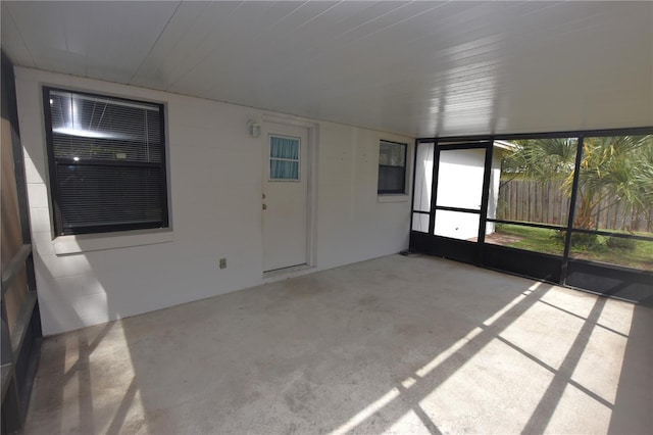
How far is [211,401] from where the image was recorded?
193cm

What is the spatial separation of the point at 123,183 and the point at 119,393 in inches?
72.5

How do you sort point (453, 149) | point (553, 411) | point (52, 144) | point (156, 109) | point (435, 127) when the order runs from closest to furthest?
point (553, 411) < point (52, 144) < point (156, 109) < point (435, 127) < point (453, 149)

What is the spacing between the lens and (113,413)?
1812 millimetres

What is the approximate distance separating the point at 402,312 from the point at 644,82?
268cm

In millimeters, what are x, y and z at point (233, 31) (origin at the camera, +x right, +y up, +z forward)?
(-513, 1024, 1697)

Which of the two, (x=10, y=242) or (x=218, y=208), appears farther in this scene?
(x=218, y=208)

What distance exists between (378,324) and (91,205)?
286 centimetres

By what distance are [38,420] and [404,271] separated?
413cm

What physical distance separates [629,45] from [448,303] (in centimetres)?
267

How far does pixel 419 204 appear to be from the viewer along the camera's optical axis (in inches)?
233

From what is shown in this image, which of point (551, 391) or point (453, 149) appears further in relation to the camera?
point (453, 149)

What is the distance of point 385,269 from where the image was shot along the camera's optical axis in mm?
4809

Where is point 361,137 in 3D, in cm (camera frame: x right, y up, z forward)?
(55, 126, 486)

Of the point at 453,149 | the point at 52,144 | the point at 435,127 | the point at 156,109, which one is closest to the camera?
the point at 52,144

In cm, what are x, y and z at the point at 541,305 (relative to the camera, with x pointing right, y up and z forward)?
(247, -102, 355)

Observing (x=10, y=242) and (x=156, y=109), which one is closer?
(x=10, y=242)

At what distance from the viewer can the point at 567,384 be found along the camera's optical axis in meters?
2.18

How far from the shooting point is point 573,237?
4.39m

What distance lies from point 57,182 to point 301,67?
88.6 inches

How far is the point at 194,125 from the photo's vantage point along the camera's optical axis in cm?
319

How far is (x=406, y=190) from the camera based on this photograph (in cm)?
584

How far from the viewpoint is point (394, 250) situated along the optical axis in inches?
227
